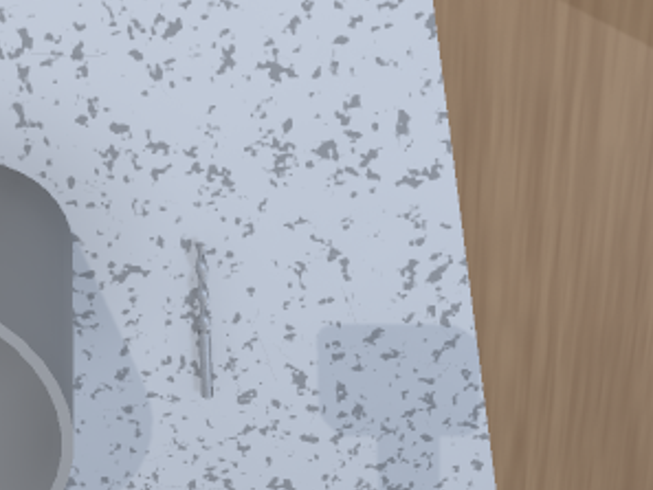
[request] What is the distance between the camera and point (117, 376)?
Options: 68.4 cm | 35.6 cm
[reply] 35.6 cm
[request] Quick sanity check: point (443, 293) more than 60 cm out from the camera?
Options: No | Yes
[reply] No
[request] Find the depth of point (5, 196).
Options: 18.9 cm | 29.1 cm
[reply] 29.1 cm
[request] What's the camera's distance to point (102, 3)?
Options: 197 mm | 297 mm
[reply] 297 mm
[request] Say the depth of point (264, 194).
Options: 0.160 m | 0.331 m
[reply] 0.331 m
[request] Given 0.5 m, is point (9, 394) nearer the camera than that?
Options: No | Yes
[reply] Yes
